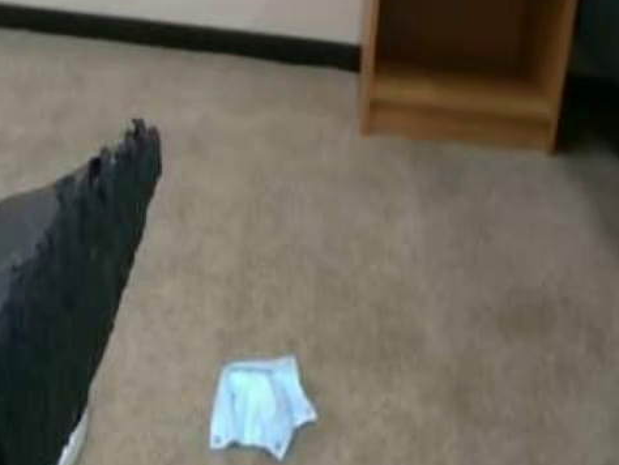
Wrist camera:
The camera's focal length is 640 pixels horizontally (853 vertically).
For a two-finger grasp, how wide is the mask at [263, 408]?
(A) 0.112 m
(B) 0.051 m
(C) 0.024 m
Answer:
(A) 0.112 m
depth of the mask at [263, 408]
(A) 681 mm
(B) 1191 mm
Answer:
(A) 681 mm
